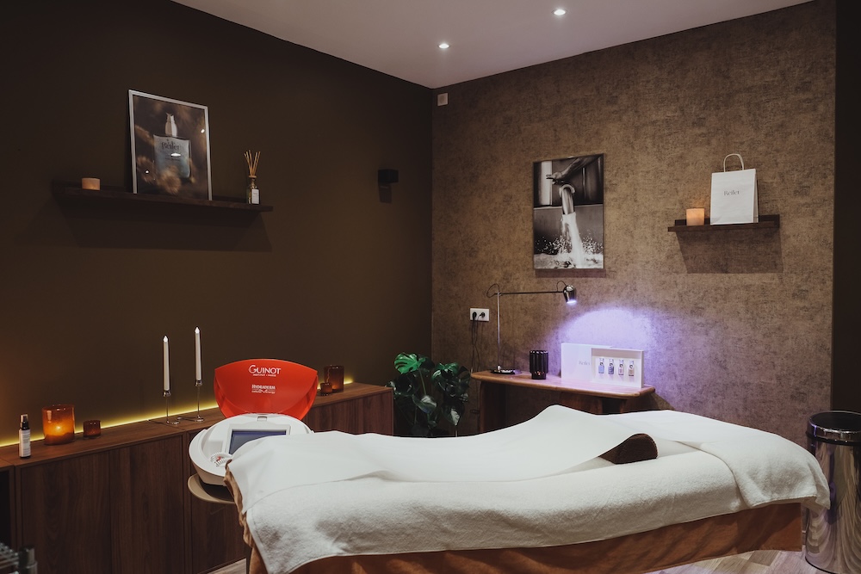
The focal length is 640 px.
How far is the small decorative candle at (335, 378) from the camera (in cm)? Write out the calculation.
Endpoints: (334, 365), (334, 392)
Physical size ~ 16.2 cm
Apparent size = 392 - 365 = 27 px
Depth = focal length * physical size / apparent size = 640 * 16.2 / 27 = 384.0 cm
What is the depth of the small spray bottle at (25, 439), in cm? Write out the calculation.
Endpoints: (24, 414), (25, 458)
Physical size ~ 16.7 cm
Apparent size = sqrt((25 - 24)**2 + (458 - 414)**2) = 44 px
Depth = focal length * physical size / apparent size = 640 * 16.7 / 44 = 242.9 cm
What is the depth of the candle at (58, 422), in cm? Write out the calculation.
Endpoints: (58, 404), (58, 444)
Physical size ~ 16.2 cm
Apparent size = 444 - 404 = 40 px
Depth = focal length * physical size / apparent size = 640 * 16.2 / 40 = 259.2 cm
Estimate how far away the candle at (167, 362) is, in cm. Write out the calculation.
Endpoints: (166, 335), (167, 396)
Physical size ~ 28.8 cm
Apparent size = sqrt((167 - 166)**2 + (396 - 335)**2) = 61 px
Depth = focal length * physical size / apparent size = 640 * 28.8 / 61 = 302.2 cm
